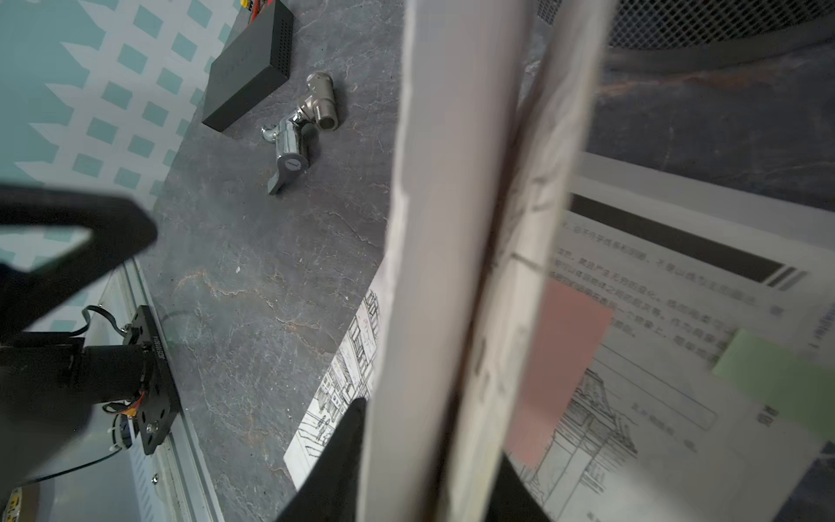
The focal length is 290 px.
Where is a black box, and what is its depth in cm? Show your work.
Position in the image: (250, 68)
Edges: (202, 120), (292, 26)
Size in the image = √((292 − 202)² + (120 − 26)²) = 130 px
Actual size ≈ 17.3 cm
Distance from the camera = focal length × actual size / size in the image = 290 × 17.3 / 130 = 38.6 cm
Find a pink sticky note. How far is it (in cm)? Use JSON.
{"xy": [575, 318], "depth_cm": 14.6}
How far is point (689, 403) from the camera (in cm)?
12.1
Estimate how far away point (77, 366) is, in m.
0.302
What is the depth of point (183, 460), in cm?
31.0
